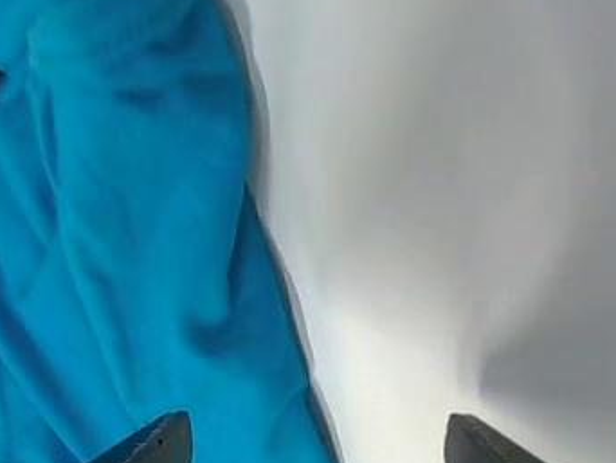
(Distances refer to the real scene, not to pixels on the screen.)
The direct distance between the spot at column 24, row 236 and the spot at column 458, row 460 works out to 19 centimetres.
The spot at column 204, row 323 sits 20 centimetres from the camera.
Seen from the camera, the spot at column 465, row 289 lies at a depth of 17 centimetres.
